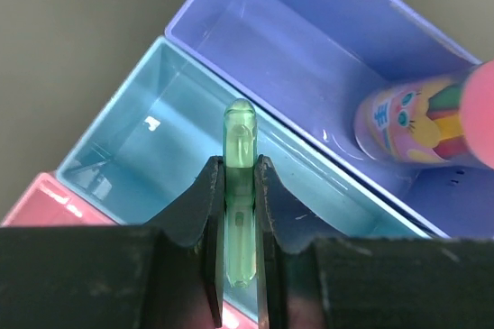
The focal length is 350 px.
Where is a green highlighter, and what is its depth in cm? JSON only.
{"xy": [240, 121], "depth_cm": 12.2}
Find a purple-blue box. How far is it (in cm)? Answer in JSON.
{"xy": [284, 19], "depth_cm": 21.7}
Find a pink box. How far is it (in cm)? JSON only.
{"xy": [48, 204], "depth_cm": 17.6}
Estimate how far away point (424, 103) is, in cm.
14.8
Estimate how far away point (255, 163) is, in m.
0.130
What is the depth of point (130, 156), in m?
0.211
